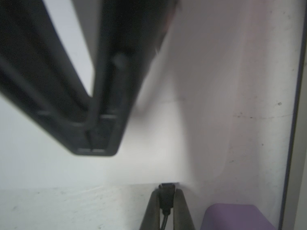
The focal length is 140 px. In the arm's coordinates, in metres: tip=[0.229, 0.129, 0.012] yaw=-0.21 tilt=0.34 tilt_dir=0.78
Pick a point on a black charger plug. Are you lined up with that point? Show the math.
Black charger plug: pixel (166, 200)
Going straight down, the gripper lands at: (154, 196)
Error right in the picture ≈ 0.006 m
Error up in the picture ≈ 0.004 m
Picture right, in the arm's axes = (cos(yaw), sin(yaw)) = (cos(-0.21), sin(-0.21)) = (0.978, -0.208)
Picture up, in the arm's axes = (-sin(yaw), cos(yaw)) = (0.208, 0.978)
Move = error right × picture right + error up × picture up = 0.006 × (0.978, -0.208) + 0.004 × (0.208, 0.978) = (0.007, 0.003) m
Target = tip + move = (0.229, 0.129) + (0.007, 0.003) = (0.236, 0.132) m
Distance to move = √(0.007² + 0.003²) = 0.008 m
Lined up (within 0.02 m)? 0.008 < 0.02, so yes
